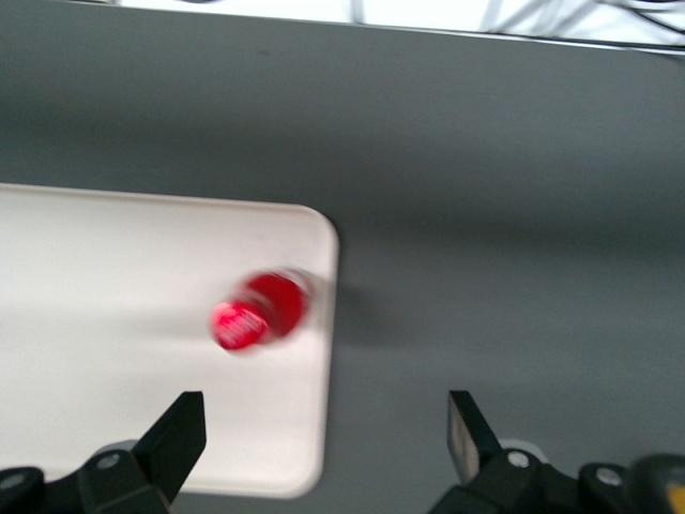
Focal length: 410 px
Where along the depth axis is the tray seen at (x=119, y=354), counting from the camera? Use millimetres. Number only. 387
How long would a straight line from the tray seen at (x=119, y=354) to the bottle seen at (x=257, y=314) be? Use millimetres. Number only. 188
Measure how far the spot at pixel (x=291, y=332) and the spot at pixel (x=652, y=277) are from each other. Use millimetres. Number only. 360
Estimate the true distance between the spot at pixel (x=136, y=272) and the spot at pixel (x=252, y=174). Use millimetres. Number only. 144
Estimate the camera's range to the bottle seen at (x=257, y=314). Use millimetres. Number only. 290
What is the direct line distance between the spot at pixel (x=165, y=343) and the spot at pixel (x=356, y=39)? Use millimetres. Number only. 348
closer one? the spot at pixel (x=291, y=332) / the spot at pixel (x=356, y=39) spot at pixel (x=291, y=332)
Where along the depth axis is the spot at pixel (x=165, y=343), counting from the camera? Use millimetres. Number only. 389
